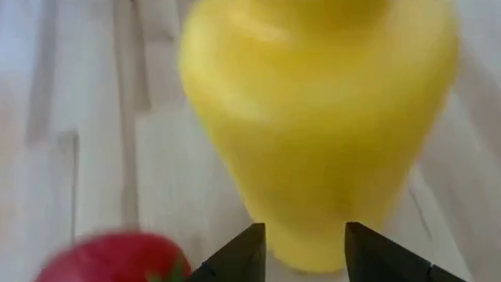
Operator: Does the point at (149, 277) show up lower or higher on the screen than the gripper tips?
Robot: Lower.
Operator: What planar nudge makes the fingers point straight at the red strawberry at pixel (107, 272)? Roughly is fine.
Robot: Left 82mm, then down 32mm.
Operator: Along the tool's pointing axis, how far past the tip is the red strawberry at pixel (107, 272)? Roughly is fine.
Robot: 23mm.
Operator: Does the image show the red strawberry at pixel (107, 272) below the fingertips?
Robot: Yes.
